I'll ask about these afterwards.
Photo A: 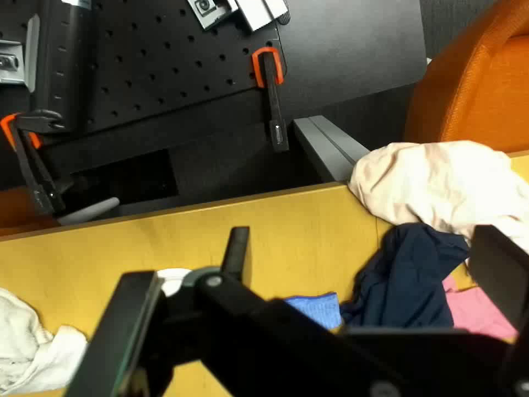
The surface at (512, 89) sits 31.5 in from the camera.
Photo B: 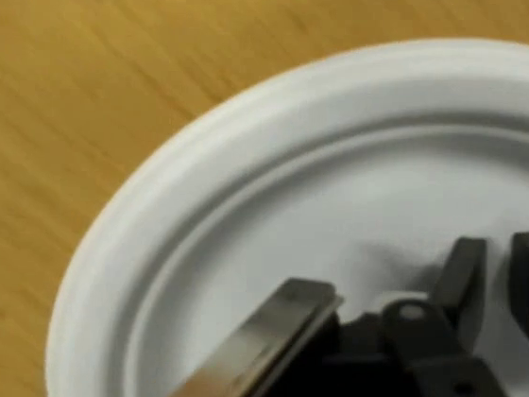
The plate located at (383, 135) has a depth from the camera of 5.5 in.
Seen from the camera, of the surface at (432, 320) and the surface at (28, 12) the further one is the surface at (28, 12).
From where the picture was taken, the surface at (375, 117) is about 5.4 in away.
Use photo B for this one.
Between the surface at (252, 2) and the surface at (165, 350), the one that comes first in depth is the surface at (252, 2).
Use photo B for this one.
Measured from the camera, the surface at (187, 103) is 5.9 in away.
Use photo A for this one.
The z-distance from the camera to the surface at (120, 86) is 18.0 in.
